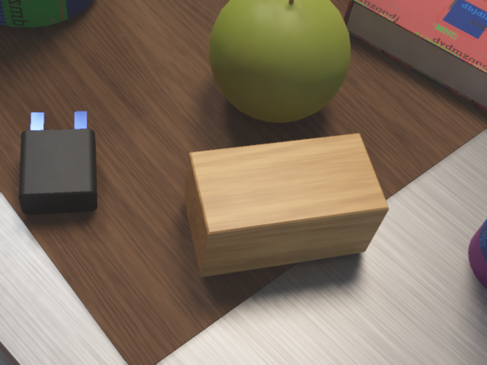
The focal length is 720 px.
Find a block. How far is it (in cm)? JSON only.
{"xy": [281, 203], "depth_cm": 32.5}
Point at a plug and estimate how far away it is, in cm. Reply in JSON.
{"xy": [58, 168], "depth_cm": 35.0}
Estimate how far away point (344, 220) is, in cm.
33.0
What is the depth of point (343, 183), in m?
0.335
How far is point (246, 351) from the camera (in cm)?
33.2
